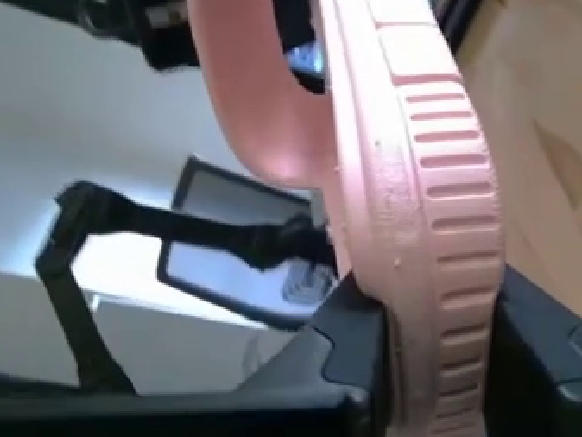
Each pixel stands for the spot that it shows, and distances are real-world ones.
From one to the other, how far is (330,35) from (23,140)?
9.596 feet

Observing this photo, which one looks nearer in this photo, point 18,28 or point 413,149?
point 413,149

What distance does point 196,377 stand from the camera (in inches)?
94.61

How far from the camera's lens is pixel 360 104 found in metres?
0.085

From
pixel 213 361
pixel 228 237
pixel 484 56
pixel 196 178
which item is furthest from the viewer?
pixel 213 361

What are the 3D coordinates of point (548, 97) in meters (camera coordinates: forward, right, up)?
(0.461, 0.227, 0.106)

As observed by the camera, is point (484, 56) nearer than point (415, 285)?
No

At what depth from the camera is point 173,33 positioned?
31.5 cm

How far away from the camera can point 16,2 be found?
2.171 ft

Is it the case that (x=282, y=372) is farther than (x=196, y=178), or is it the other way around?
(x=196, y=178)

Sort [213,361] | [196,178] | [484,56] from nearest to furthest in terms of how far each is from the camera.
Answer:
1. [484,56]
2. [196,178]
3. [213,361]

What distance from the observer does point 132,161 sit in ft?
9.093

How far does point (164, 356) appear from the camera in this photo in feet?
7.810

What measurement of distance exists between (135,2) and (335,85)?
251mm

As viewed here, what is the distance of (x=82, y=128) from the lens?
8.904 ft

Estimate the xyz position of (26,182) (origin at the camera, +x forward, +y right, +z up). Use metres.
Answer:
(2.660, -1.149, 0.166)

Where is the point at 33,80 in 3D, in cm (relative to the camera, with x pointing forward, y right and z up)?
(262.5, -112.1, 61.6)

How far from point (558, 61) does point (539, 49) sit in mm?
44

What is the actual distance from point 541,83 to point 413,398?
0.472 meters

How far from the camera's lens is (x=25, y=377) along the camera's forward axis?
8.190 ft

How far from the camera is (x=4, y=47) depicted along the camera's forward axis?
2563mm

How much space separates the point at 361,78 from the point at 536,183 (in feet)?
1.366

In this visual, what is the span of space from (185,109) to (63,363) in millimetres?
1195
